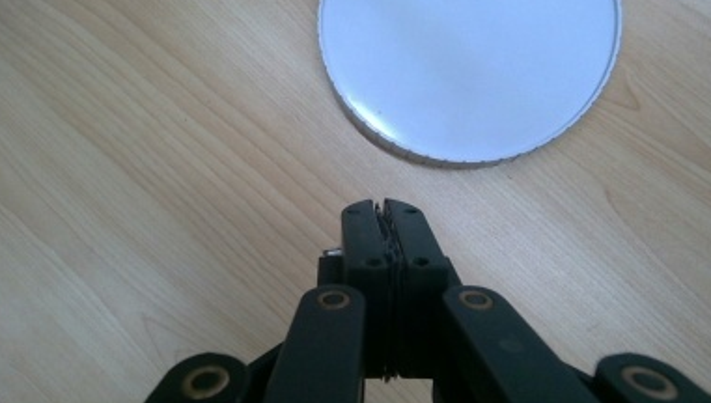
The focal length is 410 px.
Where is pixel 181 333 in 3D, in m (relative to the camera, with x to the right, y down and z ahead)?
(-0.103, 0.078, 0.235)

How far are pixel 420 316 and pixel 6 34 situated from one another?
0.332 m

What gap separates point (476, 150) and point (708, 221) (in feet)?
0.440

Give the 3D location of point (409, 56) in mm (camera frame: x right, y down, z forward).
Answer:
(31, -82, 234)

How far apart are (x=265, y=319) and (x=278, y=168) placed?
0.293 feet

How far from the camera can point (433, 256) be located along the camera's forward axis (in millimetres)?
85

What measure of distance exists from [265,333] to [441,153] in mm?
143

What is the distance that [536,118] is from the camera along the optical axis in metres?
0.226

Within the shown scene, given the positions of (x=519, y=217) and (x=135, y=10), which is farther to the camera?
(x=135, y=10)

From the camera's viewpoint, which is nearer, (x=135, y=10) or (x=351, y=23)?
(x=351, y=23)

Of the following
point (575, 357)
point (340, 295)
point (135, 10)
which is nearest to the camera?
point (340, 295)

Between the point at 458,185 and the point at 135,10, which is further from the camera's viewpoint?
the point at 135,10

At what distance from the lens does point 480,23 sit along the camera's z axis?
0.771 feet

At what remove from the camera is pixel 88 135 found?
25.2 centimetres

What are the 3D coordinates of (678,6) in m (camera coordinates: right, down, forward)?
(0.188, -0.113, 0.242)

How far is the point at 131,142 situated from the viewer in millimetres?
250

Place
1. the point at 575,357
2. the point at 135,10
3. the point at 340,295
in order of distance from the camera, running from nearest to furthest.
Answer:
1. the point at 340,295
2. the point at 575,357
3. the point at 135,10

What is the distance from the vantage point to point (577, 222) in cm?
23.1

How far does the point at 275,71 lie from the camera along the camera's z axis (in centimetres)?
25.0

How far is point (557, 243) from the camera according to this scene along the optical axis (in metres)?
0.230

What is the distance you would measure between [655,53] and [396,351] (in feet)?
0.841

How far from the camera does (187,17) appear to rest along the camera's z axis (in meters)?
0.257

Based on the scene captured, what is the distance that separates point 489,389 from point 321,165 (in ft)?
0.648
